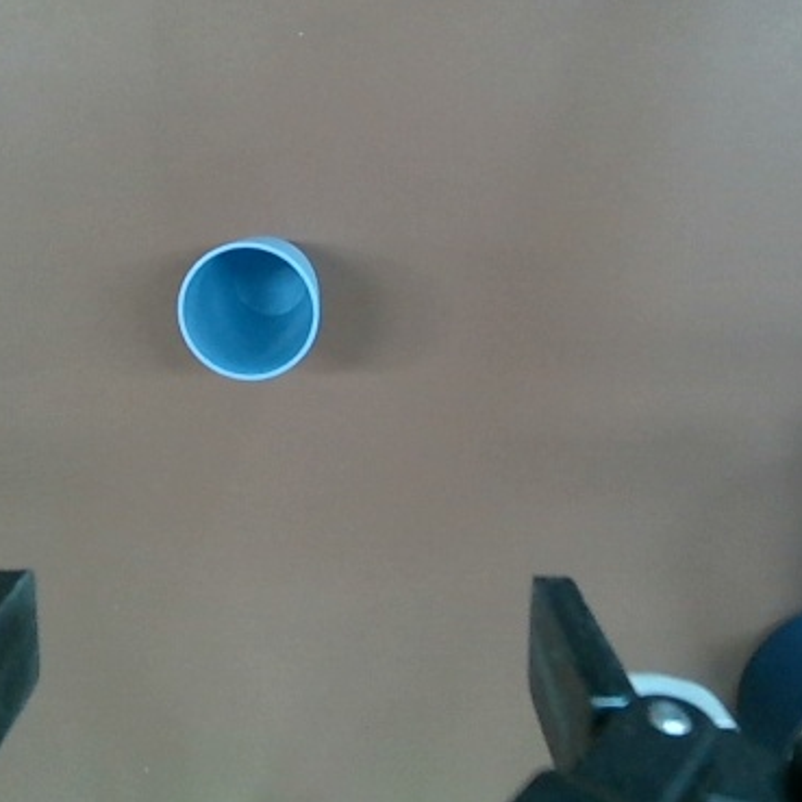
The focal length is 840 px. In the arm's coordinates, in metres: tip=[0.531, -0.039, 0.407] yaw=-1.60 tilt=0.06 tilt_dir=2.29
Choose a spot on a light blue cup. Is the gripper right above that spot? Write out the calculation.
Light blue cup: at (251, 296)
Going straight down, the gripper lands at: (351, 283)
Offset right in the image ≈ -0.069 m
Offset up in the image ≈ -0.009 m
Image right, in the arm's axes = (cos(yaw), sin(yaw)) = (cos(-1.60), sin(-1.60)) = (-0.029, -1.000)
Image up, in the arm's axes = (-sin(yaw), cos(yaw)) = (1.000, -0.029)
Move = offset right × image right + offset up × image up = -0.069 × (-0.029, -1.000) + (-0.009) × (1.000, -0.029) = (-0.007, 0.069) m
Target = tip + move = (0.531, -0.039) + (-0.007, 0.069) = (0.524, 0.030) m
Length of the move = √((-0.007)² + 0.069²) = 0.069 m
Lined up (within 0.02 m)? 0.069 ≥ 0.02, so no
